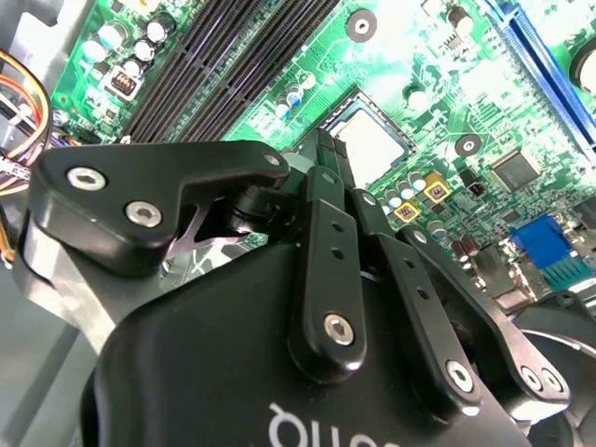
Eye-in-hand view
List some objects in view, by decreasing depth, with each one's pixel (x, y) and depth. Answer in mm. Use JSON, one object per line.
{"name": "green motherboard", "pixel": [490, 115], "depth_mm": 163}
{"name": "multicolored wire bundle", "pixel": [38, 101], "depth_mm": 149}

